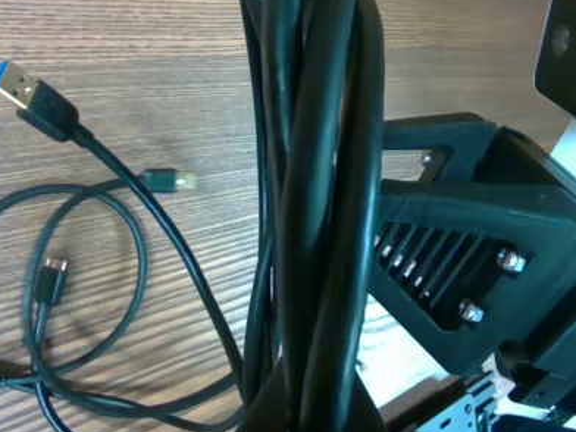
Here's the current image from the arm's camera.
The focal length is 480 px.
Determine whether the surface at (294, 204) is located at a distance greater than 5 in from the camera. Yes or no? no
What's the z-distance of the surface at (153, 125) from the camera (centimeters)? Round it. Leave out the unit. 32
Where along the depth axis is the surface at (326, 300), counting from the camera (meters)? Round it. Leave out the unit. 0.06
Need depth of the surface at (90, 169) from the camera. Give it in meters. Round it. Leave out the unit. 0.31
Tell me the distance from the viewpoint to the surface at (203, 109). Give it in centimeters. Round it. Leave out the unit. 34
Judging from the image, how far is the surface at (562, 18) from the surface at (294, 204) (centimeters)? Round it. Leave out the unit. 14
